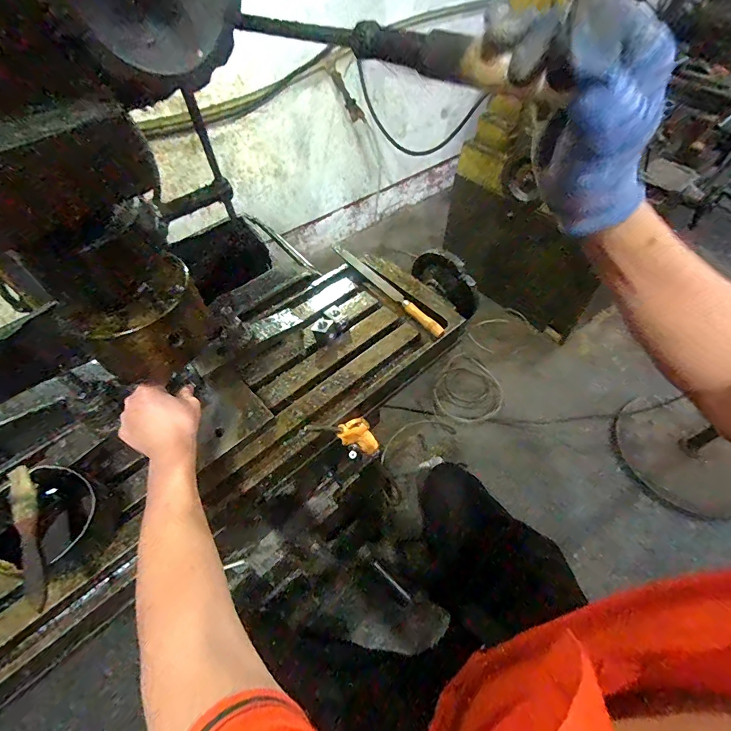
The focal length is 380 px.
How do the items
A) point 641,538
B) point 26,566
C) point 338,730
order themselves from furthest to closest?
point 641,538 → point 338,730 → point 26,566

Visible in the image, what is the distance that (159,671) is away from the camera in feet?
0.728

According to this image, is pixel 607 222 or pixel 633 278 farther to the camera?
pixel 633 278

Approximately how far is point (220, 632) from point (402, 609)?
1.340 feet

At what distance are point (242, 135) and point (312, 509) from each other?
1.497m

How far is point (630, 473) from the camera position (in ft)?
4.505

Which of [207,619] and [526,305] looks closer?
[207,619]

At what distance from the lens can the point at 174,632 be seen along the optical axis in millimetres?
237

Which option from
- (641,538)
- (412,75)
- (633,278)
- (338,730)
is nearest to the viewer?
(633,278)

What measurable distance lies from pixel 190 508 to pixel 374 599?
0.369 m

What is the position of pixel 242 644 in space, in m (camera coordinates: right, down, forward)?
(-0.086, 0.195, 0.269)

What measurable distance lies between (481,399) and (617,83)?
4.672 feet

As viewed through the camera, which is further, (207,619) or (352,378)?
(352,378)

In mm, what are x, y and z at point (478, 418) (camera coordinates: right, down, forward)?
(429, 201, 1460)

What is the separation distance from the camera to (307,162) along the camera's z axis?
5.765ft

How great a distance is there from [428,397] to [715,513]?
39.06 inches

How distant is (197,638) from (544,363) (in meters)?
1.766

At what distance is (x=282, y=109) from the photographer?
1515 mm

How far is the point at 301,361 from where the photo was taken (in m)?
0.573

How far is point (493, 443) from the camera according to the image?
4.661ft

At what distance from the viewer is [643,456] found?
138.3 cm

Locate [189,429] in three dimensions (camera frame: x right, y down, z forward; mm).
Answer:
(-196, 71, 427)

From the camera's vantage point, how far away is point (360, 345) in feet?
1.967
